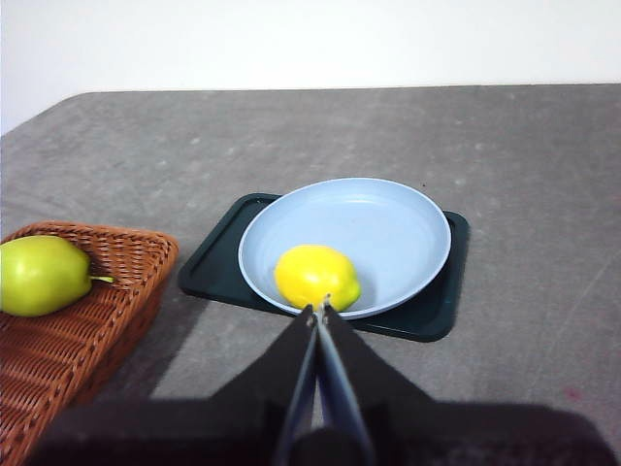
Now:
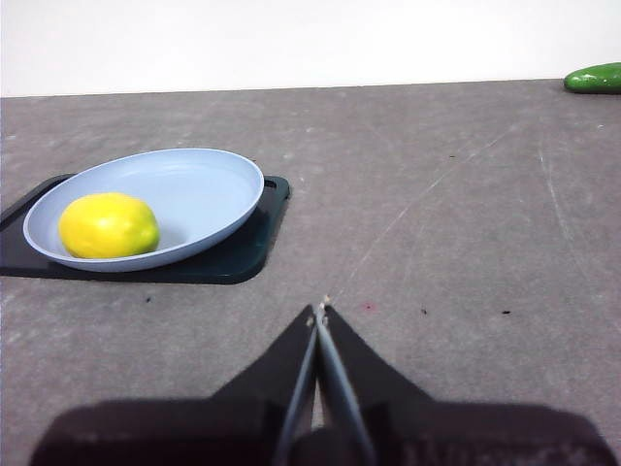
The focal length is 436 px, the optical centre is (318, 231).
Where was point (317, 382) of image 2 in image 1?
on the gripper
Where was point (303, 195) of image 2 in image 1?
[482, 237]
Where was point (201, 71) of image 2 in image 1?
[359, 68]
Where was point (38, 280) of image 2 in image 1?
[250, 310]
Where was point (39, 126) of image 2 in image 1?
[216, 129]
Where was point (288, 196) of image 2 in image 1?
[467, 237]
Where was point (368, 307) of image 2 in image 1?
[571, 394]
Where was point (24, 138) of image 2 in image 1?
[206, 142]
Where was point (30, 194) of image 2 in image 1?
[229, 214]
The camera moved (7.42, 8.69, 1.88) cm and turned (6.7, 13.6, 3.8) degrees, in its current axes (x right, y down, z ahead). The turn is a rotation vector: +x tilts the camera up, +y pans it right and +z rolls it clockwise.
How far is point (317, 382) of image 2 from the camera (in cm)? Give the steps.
Match in image 1: it moves with the camera, so can't triangulate
Depth by eye ≈ 12.0 cm
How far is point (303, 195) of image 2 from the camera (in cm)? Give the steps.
Match in image 1: (482, 237)
Lens distortion: small
Corrected for the turn = (482, 237) rotated by (-6.7, -13.6, -3.8) degrees = (374, 280)
Disparity in y = 280 - 195 = 85 px
Pixels from centre = 280 - 231 = 49 px
Depth = (focal length × move down - pixels from centre × move ahead) / disparity = (436 × 8.69 - 49 × 1.88) / 85 = (3788.84 - 92.12) / 85 = 3696.72 / 85 = 43.5 cm
